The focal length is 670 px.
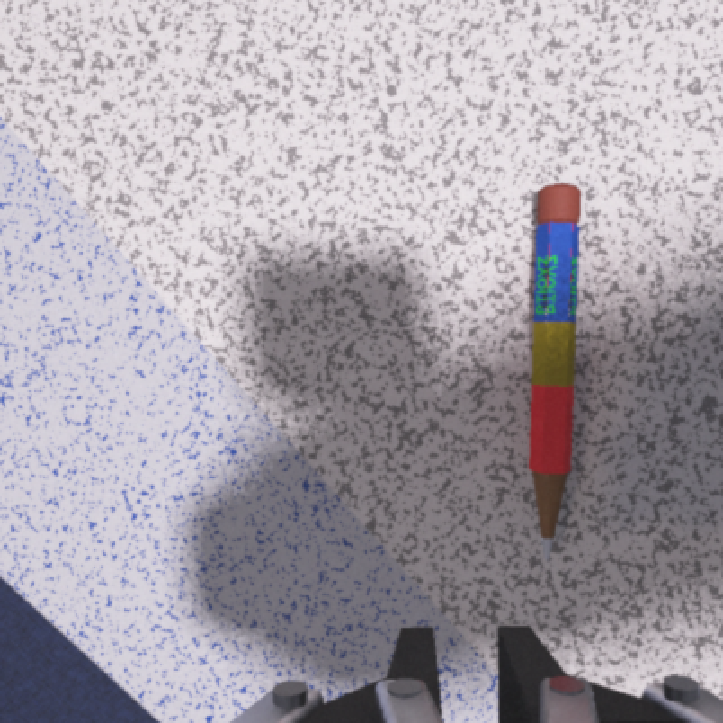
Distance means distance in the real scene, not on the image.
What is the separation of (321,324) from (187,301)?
3.7cm

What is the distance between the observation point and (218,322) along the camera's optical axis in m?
0.187

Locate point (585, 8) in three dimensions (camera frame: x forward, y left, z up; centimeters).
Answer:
(17.2, -5.8, 9.1)

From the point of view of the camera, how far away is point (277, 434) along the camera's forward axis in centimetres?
18.6

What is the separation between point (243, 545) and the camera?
0.617ft

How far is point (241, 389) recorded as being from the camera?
7.36 inches

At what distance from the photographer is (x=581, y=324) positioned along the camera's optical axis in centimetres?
17.4

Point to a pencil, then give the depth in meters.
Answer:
(554, 349), 0.166 meters

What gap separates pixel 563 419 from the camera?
0.166 meters

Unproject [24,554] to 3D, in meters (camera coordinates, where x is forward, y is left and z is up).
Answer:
(0.196, 0.095, -0.055)

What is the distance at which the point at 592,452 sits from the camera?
17.5cm

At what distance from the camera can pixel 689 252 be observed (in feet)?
0.559

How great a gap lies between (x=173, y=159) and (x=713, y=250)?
145 millimetres
